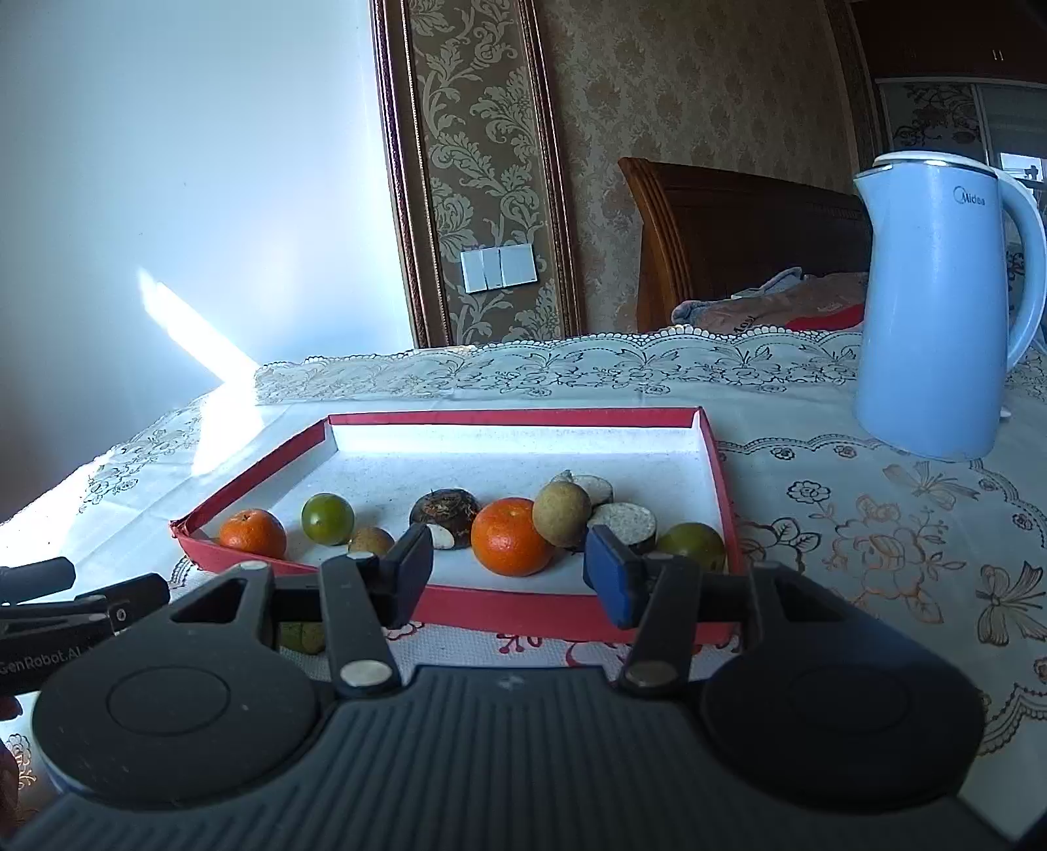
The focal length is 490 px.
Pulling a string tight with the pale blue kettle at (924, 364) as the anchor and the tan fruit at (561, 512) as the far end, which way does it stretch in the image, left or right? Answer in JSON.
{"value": "left"}

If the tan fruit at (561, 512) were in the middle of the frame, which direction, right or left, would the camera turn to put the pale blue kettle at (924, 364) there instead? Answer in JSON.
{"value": "right"}

